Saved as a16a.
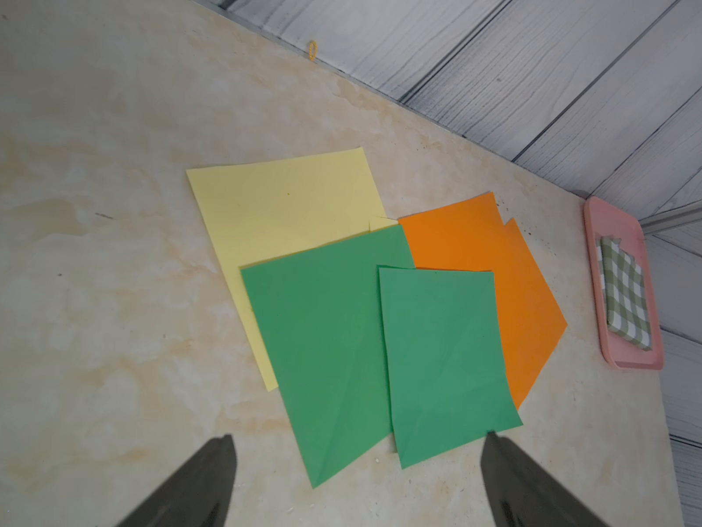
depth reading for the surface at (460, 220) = 403 mm
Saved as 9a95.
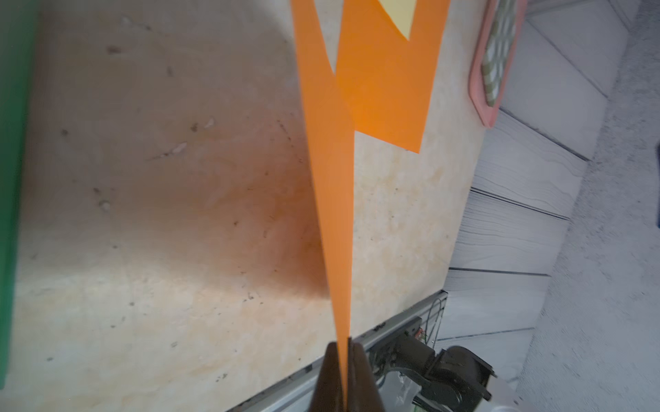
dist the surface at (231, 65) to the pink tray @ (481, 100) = 538 mm
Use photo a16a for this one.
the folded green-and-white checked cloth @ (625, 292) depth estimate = 548 mm
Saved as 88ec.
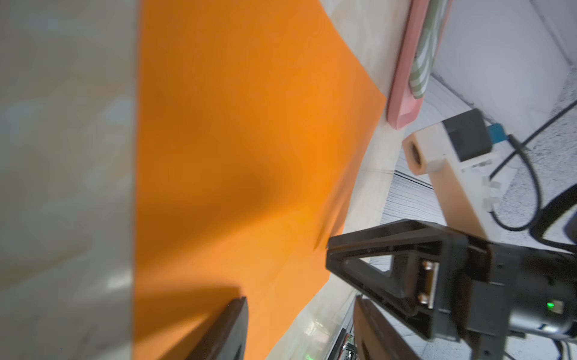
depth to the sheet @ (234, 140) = 67 mm
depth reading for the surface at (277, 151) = 85 mm
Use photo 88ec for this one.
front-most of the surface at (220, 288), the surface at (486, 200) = the surface at (220, 288)
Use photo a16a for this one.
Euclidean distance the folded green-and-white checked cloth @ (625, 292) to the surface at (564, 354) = 224 mm
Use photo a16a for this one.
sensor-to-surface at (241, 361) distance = 240 mm
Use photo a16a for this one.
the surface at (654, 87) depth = 391 mm
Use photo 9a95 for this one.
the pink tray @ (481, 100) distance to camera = 495 mm
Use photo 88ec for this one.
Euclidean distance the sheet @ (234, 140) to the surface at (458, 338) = 154 mm
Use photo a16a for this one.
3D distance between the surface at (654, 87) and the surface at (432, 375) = 450 mm
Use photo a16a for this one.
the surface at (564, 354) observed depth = 448 mm
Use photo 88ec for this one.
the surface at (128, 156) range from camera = 44 mm
